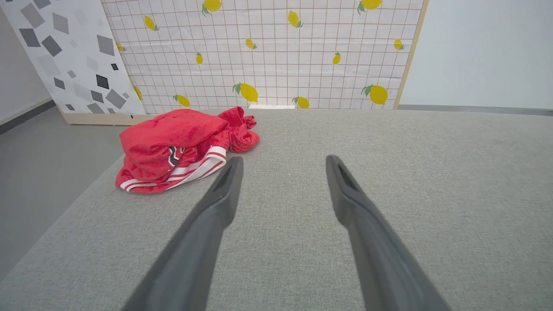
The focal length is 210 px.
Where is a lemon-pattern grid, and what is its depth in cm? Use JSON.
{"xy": [309, 54], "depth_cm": 85.8}
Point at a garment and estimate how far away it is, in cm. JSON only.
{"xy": [177, 144], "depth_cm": 26.3}
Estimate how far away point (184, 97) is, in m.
1.018
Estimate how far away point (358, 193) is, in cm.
8.0
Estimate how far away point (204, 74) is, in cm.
94.2
